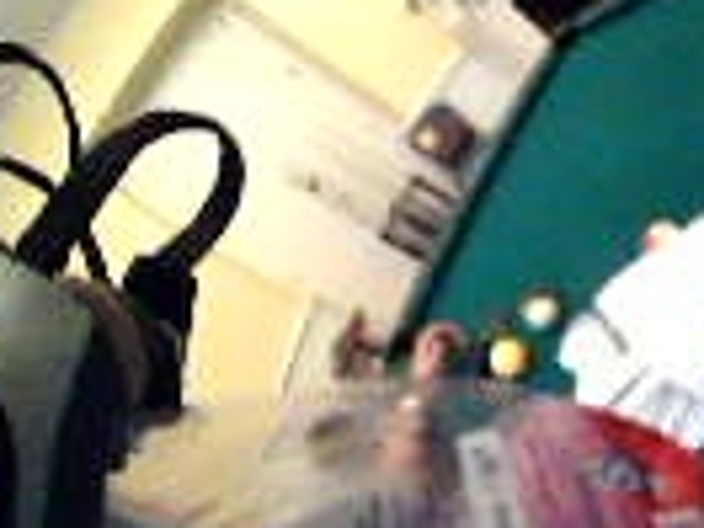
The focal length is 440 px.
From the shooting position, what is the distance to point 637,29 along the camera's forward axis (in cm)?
80.6

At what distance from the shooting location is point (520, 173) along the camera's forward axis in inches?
38.60

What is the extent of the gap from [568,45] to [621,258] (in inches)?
40.51

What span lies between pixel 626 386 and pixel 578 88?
0.880 metres

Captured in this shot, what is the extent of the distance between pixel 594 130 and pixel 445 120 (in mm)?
1521

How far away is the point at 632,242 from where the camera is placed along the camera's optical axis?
0.497 meters

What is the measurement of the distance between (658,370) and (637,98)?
0.611 meters

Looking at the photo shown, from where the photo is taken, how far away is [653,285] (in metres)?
0.372

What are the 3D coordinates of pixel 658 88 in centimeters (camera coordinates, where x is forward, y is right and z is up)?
(60.4, 53.4, 32.5)

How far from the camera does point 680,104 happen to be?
524mm

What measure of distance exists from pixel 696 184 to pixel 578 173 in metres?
0.307

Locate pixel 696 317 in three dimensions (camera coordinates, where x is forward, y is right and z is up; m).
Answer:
(0.301, 0.294, -0.059)

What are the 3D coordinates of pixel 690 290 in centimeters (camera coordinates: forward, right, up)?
(32.4, 31.1, -3.6)

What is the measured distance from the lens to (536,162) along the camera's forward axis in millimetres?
926

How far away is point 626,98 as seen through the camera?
2.278 feet

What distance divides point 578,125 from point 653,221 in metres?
0.440

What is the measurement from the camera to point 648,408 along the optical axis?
0.319 m

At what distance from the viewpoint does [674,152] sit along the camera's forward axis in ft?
1.612
